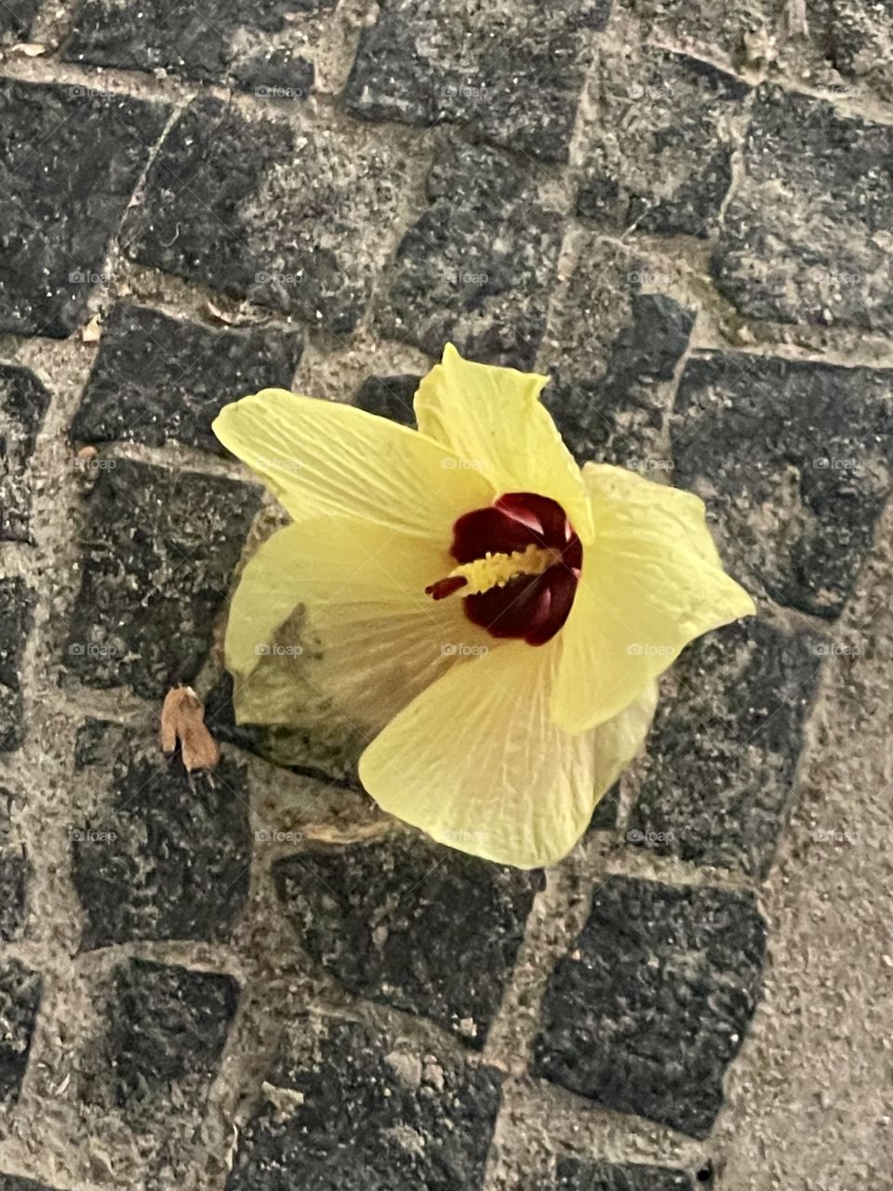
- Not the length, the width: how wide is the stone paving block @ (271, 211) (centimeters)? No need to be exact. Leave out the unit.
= 6
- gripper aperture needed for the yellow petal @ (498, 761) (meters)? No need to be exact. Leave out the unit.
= 0.06
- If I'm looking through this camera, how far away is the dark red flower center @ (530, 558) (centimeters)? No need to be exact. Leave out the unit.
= 41
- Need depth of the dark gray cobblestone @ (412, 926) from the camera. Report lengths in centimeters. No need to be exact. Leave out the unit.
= 46
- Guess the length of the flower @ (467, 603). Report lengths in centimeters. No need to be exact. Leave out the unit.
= 11
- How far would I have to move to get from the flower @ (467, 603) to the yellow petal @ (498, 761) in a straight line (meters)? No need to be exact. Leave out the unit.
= 0.04
